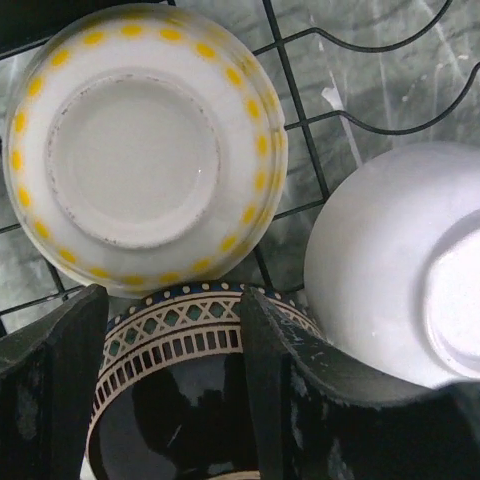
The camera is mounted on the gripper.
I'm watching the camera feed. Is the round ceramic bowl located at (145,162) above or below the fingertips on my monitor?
Above.
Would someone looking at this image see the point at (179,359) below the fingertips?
Yes.
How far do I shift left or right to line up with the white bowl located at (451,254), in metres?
Right 0.093 metres.
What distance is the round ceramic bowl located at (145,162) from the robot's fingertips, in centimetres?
4.7 centimetres.
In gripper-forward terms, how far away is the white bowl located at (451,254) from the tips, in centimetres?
0.7 centimetres.
